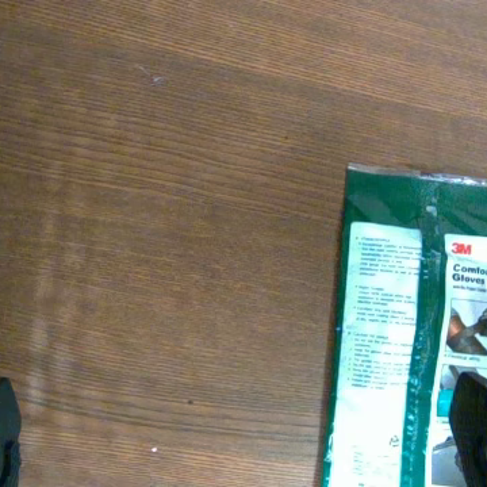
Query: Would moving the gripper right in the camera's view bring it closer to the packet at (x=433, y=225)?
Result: yes
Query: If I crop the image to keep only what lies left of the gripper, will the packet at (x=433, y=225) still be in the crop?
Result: no
